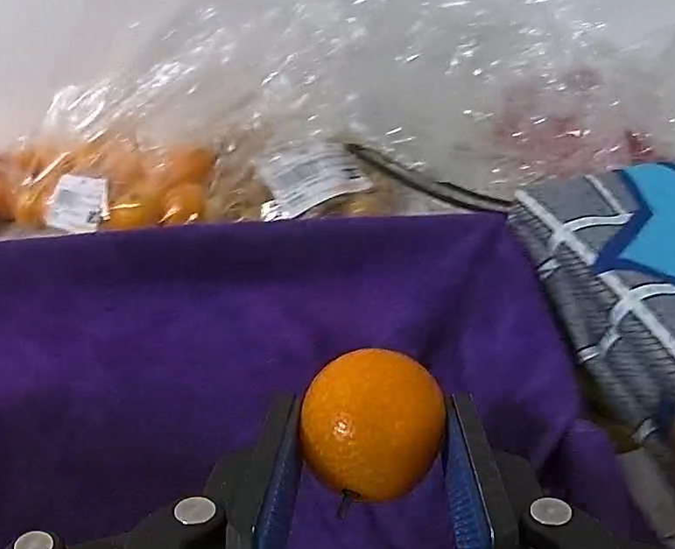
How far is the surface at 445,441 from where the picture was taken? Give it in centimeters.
11.1 centimeters

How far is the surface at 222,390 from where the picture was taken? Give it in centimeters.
22.2 centimeters

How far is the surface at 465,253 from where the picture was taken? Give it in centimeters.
23.5 centimeters

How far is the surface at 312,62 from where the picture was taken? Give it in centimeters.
32.7 centimeters

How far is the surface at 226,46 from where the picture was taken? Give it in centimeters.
34.1 centimeters

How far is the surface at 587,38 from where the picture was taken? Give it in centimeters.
31.5 centimeters

